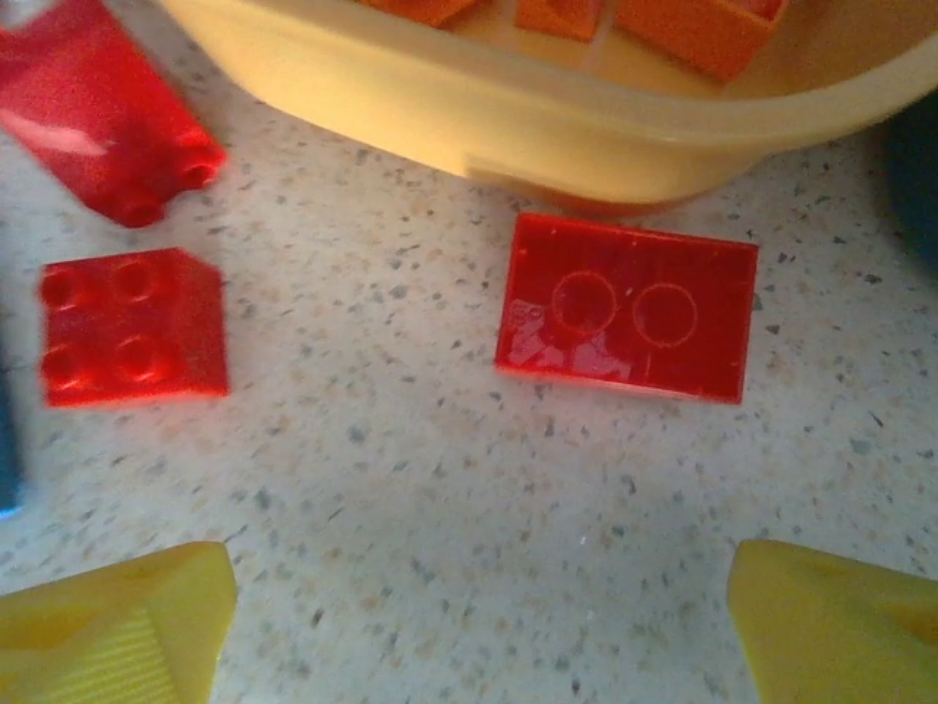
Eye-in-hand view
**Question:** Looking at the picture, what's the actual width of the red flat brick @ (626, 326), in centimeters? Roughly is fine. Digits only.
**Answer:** 3

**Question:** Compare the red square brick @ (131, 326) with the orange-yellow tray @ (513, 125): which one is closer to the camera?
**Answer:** orange-yellow tray

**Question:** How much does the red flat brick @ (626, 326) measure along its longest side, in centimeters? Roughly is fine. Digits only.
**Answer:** 5

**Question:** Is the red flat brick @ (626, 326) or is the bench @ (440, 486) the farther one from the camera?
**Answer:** bench

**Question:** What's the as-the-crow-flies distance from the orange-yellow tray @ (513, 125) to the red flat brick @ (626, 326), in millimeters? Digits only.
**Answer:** 46

